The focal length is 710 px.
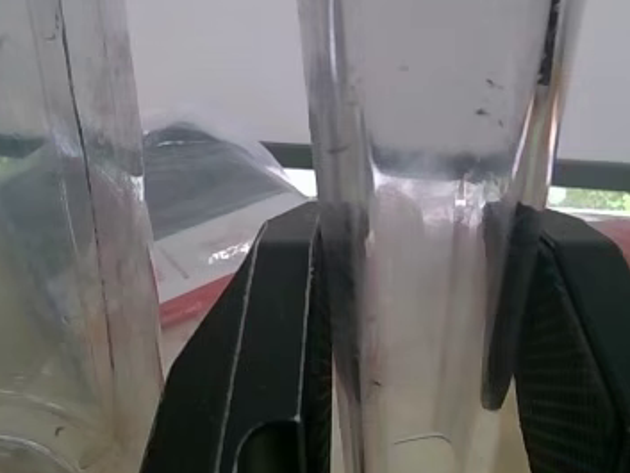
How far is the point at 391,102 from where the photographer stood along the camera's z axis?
7.2cm

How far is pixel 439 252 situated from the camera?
0.080 metres

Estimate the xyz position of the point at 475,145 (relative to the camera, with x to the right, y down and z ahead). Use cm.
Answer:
(1.7, -0.9, 7.3)

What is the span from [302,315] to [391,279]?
0.016 meters

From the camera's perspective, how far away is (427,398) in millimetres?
94

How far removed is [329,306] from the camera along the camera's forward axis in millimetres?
85

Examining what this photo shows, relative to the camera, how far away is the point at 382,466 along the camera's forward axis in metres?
0.103

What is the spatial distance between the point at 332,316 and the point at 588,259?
1.17 inches

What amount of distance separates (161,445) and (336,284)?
0.105 ft

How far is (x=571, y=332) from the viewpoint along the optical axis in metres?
0.069

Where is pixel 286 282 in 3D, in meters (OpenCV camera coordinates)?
(-0.003, 0.005, 0.075)

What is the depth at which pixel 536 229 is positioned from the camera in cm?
7.9

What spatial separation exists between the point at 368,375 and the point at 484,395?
0.052 feet

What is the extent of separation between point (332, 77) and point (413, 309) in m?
0.029

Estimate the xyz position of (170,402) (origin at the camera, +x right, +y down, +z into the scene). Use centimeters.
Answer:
(-1.2, 1.4, 6.2)

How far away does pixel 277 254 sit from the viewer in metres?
0.080

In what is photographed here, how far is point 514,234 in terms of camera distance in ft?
0.257
